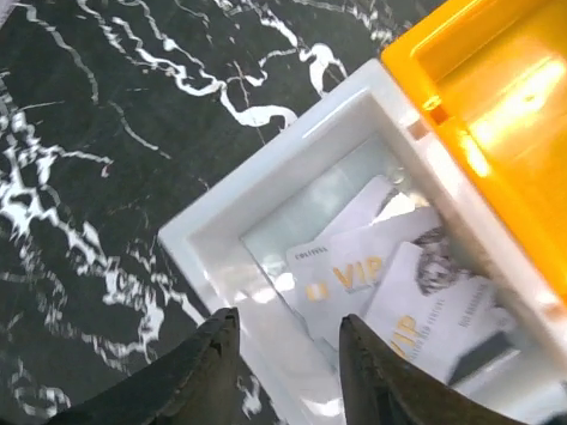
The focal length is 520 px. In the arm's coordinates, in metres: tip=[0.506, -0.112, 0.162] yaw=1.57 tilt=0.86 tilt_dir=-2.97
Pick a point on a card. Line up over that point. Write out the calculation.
Card: pixel (335, 263)
Going straight down, the gripper lands at: (340, 282)
Offset right in the image ≈ -0.003 m
Offset up in the image ≈ 0.010 m
Image right, in the arm's axes = (cos(yaw), sin(yaw)) = (cos(1.57), sin(1.57)) = (0.001, 1.000)
Image up, in the arm's axes = (-sin(yaw), cos(yaw)) = (-1.000, 0.001)
Move = offset right × image right + offset up × image up = -0.003 × (0.001, 1.000) + 0.010 × (-1.000, 0.001) = (-0.010, -0.003) m
Target = tip + move = (0.506, -0.112) + (-0.010, -0.003) = (0.496, -0.115) m
Length of the move = √((-0.010)² + (-0.003)²) = 0.010 m
Lined up before moving (within 0.02 m)? 0.010 < 0.02, so yes
